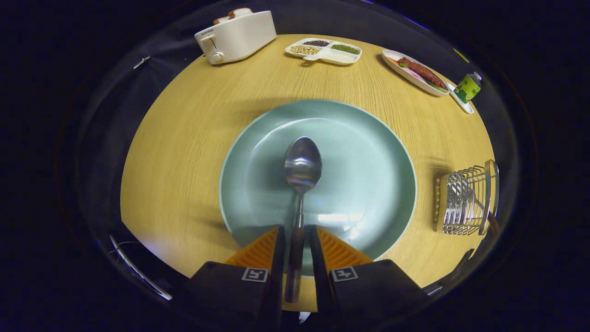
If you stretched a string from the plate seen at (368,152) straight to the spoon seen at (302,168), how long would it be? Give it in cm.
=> Estimated: 8 cm.
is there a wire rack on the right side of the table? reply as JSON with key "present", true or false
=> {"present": true}
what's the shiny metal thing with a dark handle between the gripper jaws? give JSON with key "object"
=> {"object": "spoon"}
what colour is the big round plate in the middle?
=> pale teal green
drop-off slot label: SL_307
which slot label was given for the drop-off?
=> SL_307
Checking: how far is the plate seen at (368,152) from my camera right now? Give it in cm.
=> It's 16 cm away.
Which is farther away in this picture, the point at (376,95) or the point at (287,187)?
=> The point at (376,95) is further away.
